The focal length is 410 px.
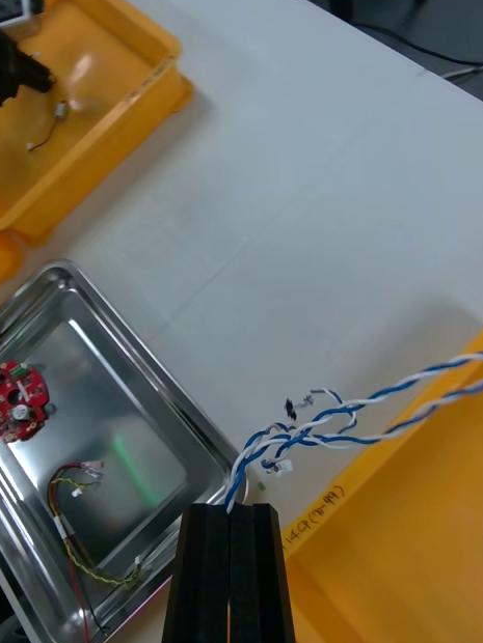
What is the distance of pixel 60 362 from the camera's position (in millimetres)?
471

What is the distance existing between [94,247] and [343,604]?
455 mm

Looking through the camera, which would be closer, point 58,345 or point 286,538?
point 286,538

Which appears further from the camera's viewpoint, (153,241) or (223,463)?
(153,241)

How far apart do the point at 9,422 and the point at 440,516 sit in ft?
1.473

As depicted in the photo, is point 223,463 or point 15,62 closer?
point 223,463

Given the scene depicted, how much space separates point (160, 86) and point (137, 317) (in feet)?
0.881

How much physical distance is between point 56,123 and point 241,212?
0.307 m

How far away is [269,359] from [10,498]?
1.063 feet

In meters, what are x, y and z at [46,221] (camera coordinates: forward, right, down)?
(0.496, -0.240, -0.124)

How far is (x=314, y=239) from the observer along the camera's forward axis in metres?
0.441

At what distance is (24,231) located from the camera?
0.483m

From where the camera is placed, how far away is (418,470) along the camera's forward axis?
371mm

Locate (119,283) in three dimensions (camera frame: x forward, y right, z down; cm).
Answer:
(47.9, -14.3, -4.5)

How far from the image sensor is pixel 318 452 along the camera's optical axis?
1.296ft

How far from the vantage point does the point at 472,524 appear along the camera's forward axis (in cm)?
35.2

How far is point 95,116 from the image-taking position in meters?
0.540

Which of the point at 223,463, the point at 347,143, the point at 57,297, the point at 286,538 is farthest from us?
the point at 57,297

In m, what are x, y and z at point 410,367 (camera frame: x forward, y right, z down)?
(0.394, 0.161, 0.044)

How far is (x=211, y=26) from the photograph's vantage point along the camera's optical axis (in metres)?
0.535

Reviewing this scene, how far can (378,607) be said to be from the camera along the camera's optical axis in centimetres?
35.4

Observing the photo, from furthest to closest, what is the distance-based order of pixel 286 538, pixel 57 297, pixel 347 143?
1. pixel 57 297
2. pixel 347 143
3. pixel 286 538

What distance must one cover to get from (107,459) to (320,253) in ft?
1.039
